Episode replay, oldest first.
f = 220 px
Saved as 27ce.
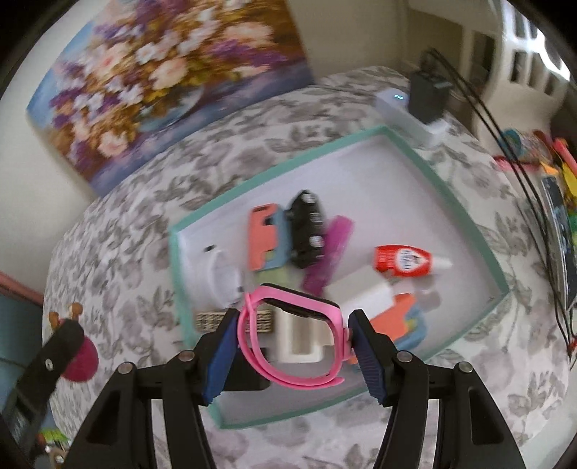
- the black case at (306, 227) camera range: 191 millimeters
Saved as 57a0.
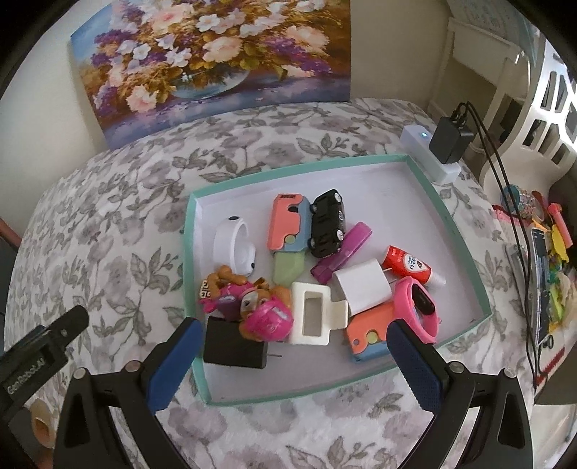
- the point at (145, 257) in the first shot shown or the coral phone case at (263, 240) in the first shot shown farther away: the point at (145, 257) in the first shot shown
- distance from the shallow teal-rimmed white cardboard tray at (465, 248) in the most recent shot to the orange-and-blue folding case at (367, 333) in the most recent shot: 151 millimeters
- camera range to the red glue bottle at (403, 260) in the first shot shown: 168 millimeters
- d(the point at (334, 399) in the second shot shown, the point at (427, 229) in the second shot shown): 216 millimeters
